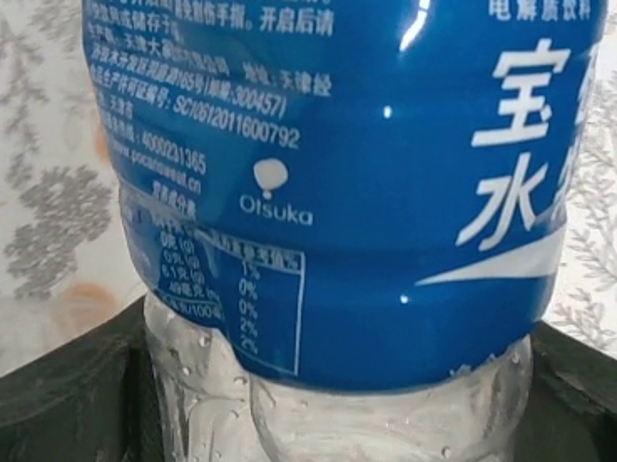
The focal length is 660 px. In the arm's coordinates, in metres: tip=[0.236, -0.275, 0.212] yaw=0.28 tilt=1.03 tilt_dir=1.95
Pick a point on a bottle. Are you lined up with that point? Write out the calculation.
Bottle: at (343, 159)
Going straight down, the gripper lands at: (333, 286)
Offset right in the image ~ 0.018 m
Offset up in the image ~ 0.009 m
Image right, in the arm's axes = (cos(yaw), sin(yaw)) = (cos(0.28), sin(0.28)) = (0.961, 0.276)
Image up, in the arm's axes = (-sin(yaw), cos(yaw)) = (-0.276, 0.961)
Move = offset right * image right + offset up * image up = 0.018 * (0.961, 0.276) + 0.009 * (-0.276, 0.961) = (0.015, 0.014) m
Target = tip + move = (0.236, -0.275) + (0.015, 0.014) = (0.251, -0.261) m
Distance to move = sqrt(0.015**2 + 0.014**2) = 0.021 m
Lined up (within 0.02 m)? 0.021 >= 0.02, so no
